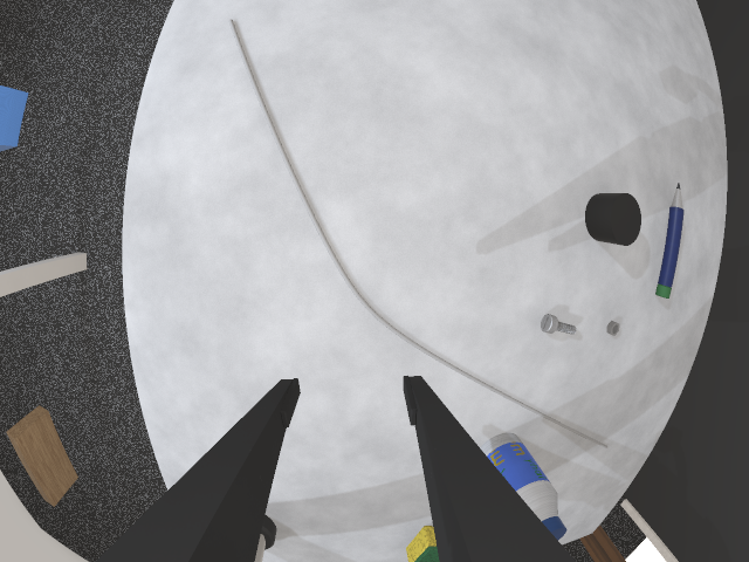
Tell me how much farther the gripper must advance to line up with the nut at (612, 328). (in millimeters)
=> 90 millimeters
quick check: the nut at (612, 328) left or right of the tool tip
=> Right
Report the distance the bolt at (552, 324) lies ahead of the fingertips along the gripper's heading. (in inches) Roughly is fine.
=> 3 inches
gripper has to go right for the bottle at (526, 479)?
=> Yep
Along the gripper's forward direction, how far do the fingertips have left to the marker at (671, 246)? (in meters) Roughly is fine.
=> 0.09 meters
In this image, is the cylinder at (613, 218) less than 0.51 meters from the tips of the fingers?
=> Yep
